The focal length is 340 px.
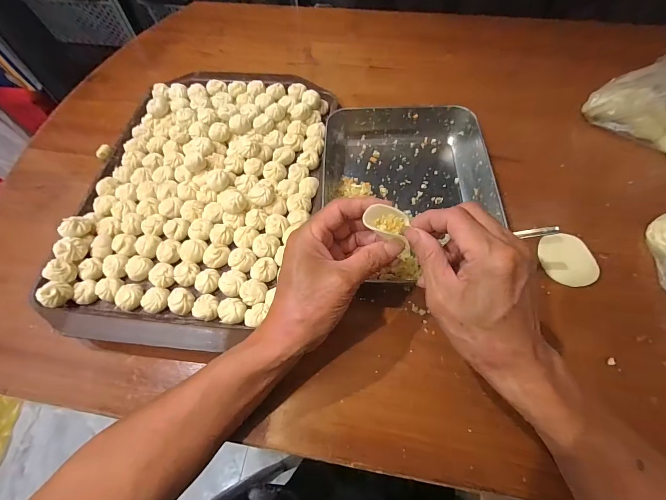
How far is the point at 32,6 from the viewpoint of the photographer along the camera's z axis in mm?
954

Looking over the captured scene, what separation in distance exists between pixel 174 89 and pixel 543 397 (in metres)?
0.584

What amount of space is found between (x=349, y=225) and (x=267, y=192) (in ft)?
0.447

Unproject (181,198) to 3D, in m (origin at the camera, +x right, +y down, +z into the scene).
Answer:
(-0.190, -0.065, 0.423)

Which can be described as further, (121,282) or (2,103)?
(2,103)

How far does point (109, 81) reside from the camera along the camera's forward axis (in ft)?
1.904

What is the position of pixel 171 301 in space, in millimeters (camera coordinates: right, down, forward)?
(-171, 55, 359)

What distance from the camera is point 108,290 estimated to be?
1.190 feet

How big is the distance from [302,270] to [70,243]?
28.9 centimetres

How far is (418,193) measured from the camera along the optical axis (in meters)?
0.437

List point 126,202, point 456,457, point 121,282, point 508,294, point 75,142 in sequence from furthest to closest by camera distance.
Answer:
point 75,142 > point 126,202 > point 121,282 > point 456,457 > point 508,294

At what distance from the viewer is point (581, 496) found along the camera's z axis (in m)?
0.248

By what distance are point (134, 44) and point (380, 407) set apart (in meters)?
0.740

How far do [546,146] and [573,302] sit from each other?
0.286 m

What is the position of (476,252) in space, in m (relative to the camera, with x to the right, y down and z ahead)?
(0.098, 0.002, 0.230)

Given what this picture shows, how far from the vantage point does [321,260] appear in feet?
0.876

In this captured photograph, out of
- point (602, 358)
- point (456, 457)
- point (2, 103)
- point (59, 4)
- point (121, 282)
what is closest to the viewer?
point (456, 457)

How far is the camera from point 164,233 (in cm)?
40.4

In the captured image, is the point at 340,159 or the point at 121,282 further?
the point at 340,159

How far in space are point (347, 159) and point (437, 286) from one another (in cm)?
27.4

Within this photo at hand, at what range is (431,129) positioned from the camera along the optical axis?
0.472 meters

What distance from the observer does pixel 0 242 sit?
1.406 ft

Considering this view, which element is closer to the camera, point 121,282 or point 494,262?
point 494,262
